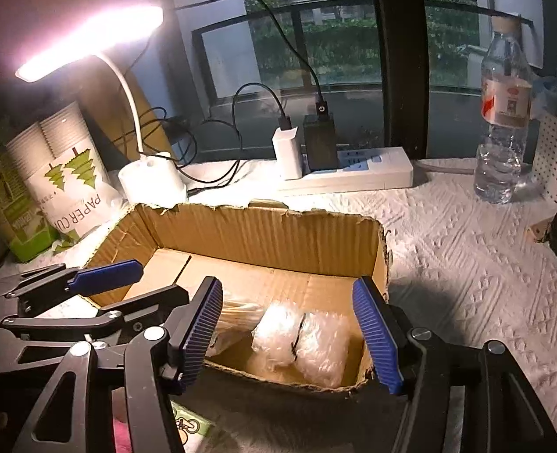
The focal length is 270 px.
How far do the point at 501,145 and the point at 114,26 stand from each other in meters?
0.411

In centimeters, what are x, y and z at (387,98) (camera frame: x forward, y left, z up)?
(38.3, -17.9, 20.9)

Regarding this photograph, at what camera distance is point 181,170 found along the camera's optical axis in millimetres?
462

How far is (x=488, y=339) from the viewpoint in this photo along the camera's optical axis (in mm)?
152

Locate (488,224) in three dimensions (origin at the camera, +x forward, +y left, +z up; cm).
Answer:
(23.9, -23.7, -0.1)

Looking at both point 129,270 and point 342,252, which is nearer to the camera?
point 129,270

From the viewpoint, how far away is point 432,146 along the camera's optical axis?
0.401m

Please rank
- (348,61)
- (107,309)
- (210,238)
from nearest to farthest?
(107,309)
(210,238)
(348,61)

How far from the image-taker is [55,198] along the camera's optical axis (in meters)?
0.312

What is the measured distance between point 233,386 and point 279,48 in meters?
0.485

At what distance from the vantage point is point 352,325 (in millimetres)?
193

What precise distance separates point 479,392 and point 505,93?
10.99 inches

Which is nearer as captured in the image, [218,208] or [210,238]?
[218,208]

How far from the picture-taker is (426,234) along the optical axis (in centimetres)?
25.4

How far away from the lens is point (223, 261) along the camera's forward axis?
0.279 m

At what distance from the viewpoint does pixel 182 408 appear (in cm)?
14.8

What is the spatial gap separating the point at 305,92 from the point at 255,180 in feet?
0.628

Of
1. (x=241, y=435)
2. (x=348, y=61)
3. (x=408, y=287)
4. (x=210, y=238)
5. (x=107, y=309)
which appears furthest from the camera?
(x=348, y=61)

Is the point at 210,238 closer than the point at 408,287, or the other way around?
the point at 408,287

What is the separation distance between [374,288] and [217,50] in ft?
1.606

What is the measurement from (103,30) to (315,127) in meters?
0.258

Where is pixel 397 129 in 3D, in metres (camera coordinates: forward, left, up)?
(0.392, -0.194, 0.157)

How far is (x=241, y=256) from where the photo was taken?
265 mm
